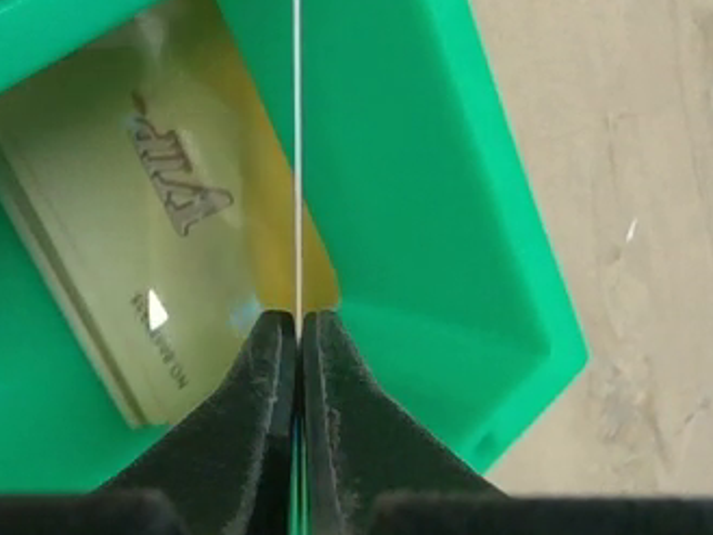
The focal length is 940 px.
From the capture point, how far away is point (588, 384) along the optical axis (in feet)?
1.104

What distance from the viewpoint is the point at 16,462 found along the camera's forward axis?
206 millimetres

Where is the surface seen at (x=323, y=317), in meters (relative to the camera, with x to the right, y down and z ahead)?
(-0.005, 0.007, 0.140)

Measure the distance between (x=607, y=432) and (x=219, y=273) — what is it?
191mm

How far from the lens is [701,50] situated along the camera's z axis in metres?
0.357

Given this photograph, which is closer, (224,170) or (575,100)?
(224,170)

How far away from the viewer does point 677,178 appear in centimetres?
35.6

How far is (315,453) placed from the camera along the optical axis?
0.293 ft

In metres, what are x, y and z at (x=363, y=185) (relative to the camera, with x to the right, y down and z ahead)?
(0.001, -0.018, 0.207)

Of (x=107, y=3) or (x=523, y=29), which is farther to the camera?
(x=523, y=29)

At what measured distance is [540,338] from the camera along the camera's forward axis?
0.198 m

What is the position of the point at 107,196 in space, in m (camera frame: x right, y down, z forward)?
(-0.052, -0.015, 0.192)

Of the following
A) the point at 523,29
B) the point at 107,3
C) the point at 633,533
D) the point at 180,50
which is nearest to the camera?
the point at 633,533

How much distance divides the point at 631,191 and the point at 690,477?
0.126m

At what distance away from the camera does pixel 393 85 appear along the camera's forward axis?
182mm

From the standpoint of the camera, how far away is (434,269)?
8.20 inches

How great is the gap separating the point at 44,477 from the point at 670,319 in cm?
24.6

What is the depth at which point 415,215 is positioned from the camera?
202 mm

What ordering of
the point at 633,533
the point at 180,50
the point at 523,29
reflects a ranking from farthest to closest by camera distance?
the point at 523,29 > the point at 180,50 > the point at 633,533

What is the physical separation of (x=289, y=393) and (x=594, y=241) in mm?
241

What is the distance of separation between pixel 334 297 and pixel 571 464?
0.139m

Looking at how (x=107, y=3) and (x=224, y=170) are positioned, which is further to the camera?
(x=224, y=170)

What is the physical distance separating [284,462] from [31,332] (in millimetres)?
132
